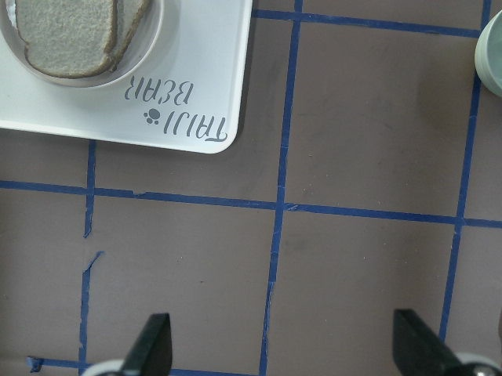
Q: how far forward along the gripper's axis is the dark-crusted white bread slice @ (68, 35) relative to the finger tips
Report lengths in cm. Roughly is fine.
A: 28
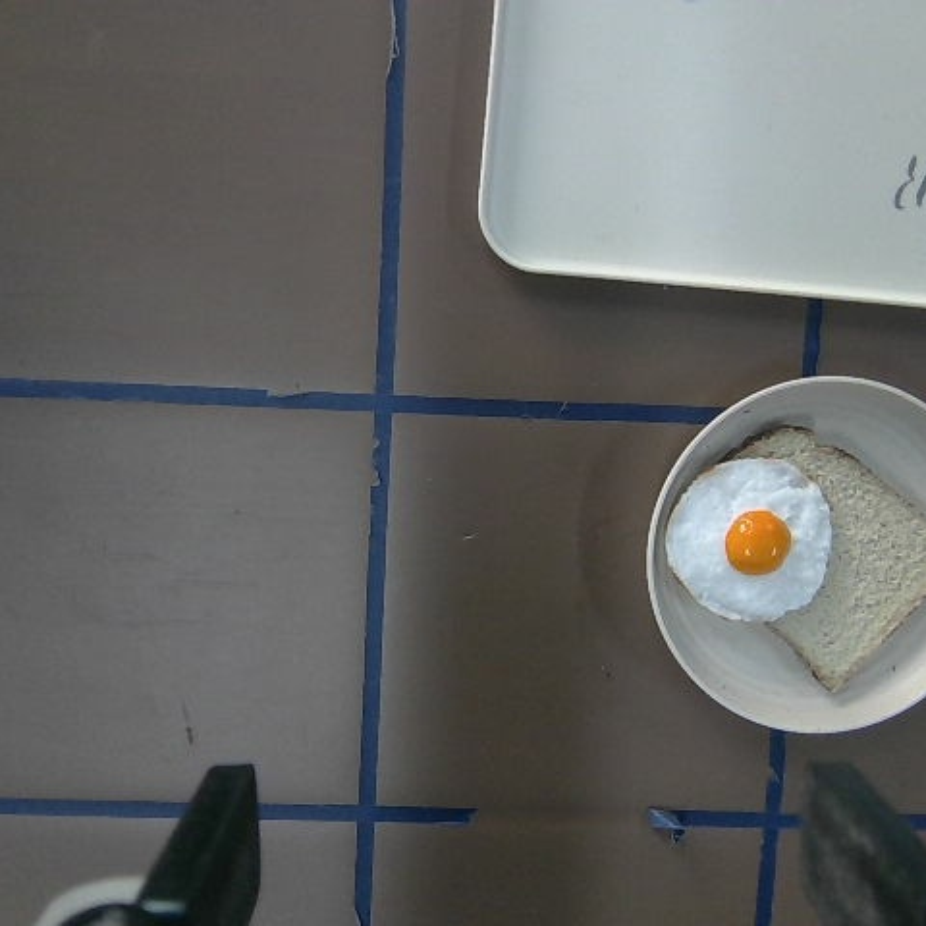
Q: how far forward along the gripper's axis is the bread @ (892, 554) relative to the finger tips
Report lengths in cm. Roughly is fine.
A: 34
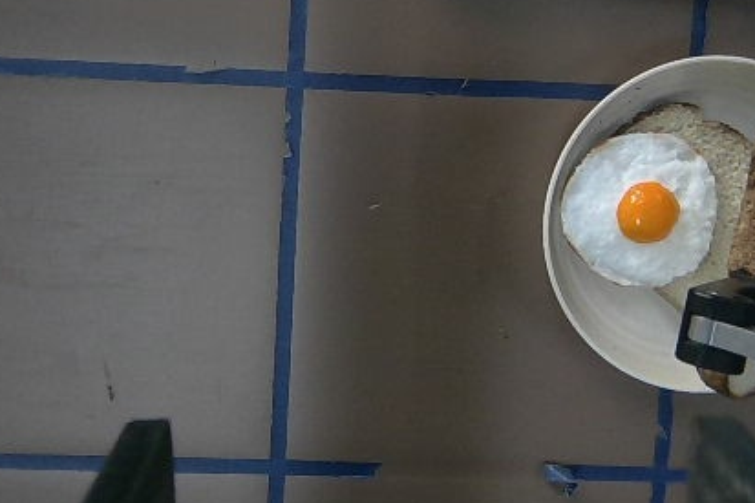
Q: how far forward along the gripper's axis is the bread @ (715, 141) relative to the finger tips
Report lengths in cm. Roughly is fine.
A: 34
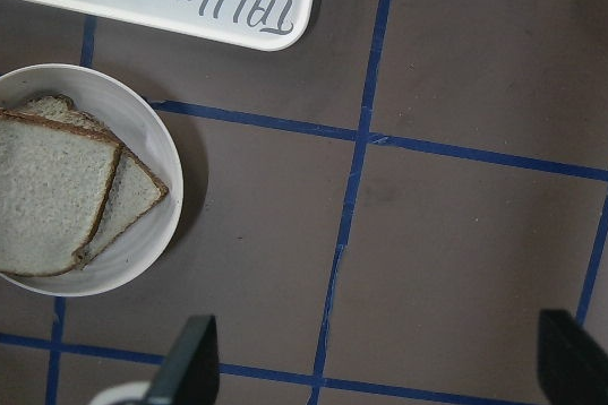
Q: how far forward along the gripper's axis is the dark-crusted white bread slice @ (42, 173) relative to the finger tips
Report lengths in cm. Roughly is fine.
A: 28
